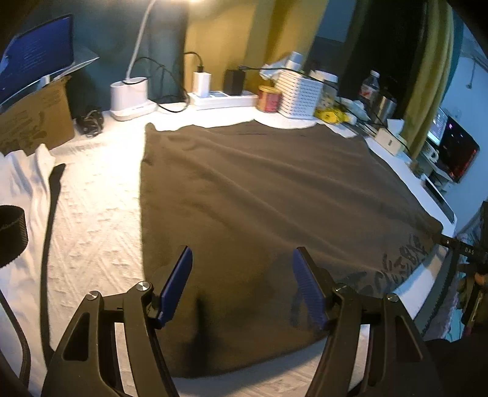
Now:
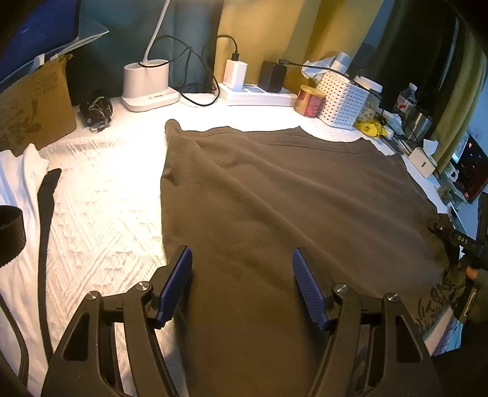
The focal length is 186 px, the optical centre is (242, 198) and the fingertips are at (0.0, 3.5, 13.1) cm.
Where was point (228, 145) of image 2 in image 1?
[191, 137]
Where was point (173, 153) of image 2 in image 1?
[149, 144]
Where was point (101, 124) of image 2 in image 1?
[95, 131]
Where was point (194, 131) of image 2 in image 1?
[168, 131]
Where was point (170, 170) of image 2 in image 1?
[147, 156]
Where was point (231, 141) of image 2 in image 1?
[193, 133]
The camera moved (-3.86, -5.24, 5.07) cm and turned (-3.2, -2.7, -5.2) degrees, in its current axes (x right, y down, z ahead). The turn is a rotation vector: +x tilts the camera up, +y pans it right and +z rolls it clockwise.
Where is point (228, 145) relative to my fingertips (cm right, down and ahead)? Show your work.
Same point in image 1: (191, 137)
Lens distortion: too large to triangulate
Depth by eye: about 20.6 cm
Right of the camera: about -1.6 cm
Down from the camera: about -6.1 cm
From the fingertips = (right, down, depth) - fingertips = (-1.6, -6.1, 20.6) - (0.0, 3.5, 13.1) = (-1.6, -9.6, 7.5) cm
If I closed now, would that point be between the fingertips? no
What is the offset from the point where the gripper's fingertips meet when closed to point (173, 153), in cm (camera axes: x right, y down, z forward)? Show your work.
Same point in image 1: (149, 144)
Lens distortion: too large to triangulate
Depth by eye: about 18.3 cm
Right of the camera: about -7.3 cm
Down from the camera: about -4.8 cm
From the fingertips = (right, down, depth) - fingertips = (-7.3, -4.8, 18.3) - (0.0, 3.5, 13.1) = (-7.3, -8.3, 5.2) cm
If I closed now, would that point be between the fingertips? no
